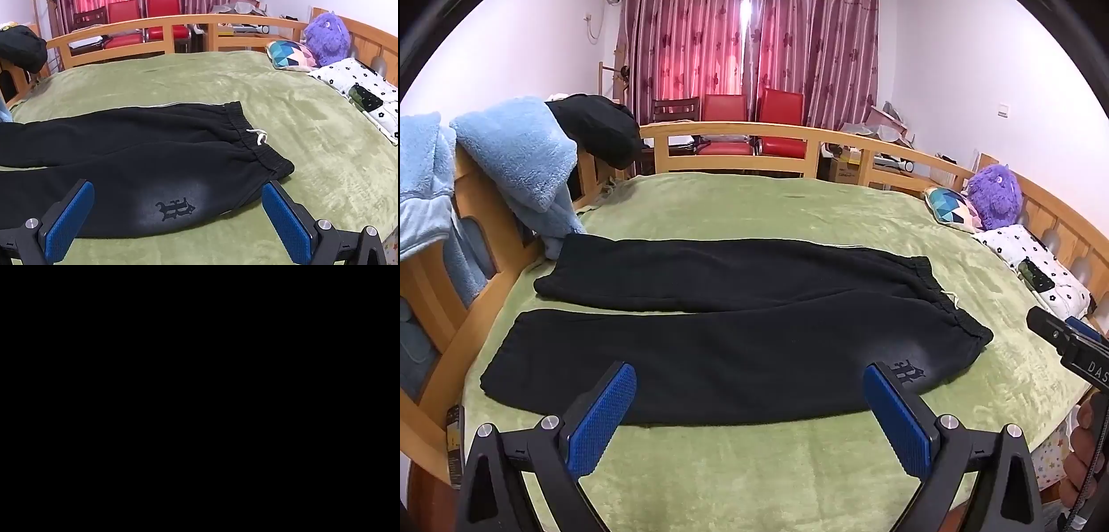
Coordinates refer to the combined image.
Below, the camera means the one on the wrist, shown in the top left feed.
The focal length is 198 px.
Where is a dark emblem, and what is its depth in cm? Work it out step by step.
Pixel: (175, 209)
Edges: (159, 212), (192, 204)
Size in the image = √((192 - 159)² + (212 - 204)²) = 34 px
Real size ≈ 6.1 cm
Distance from the camera = focal length · real size / size in the image = 198 · 6.1 / 34 = 35.5 cm
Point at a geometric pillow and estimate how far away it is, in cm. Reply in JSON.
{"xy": [291, 56], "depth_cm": 93.8}
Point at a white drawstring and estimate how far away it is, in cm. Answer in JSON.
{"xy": [261, 135], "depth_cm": 47.7}
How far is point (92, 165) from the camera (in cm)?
42.4
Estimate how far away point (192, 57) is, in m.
1.071
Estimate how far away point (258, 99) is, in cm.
68.7
